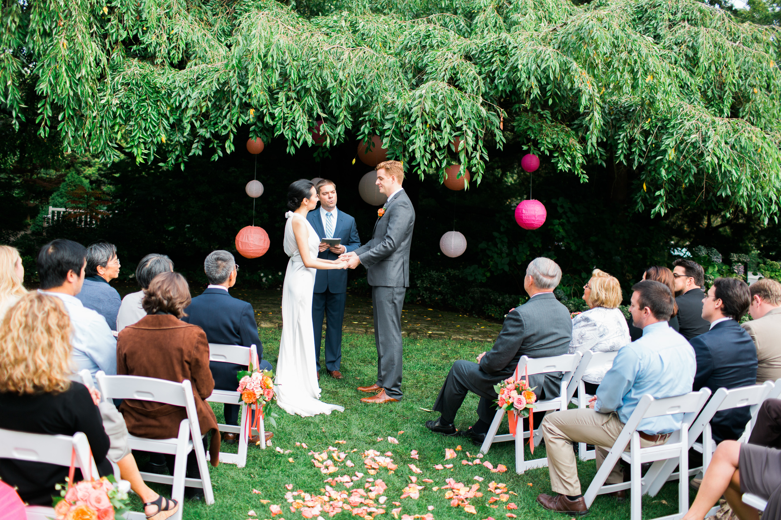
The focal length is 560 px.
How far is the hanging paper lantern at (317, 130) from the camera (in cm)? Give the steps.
Edges: (316, 121), (321, 145)
True size: about 30.3 cm
Size in the image = sqrt((321 - 316)^2 + (145 - 121)^2) = 25 px
Distance = focal length * true size / size in the image = 560 * 30.3 / 25 = 678.7 cm
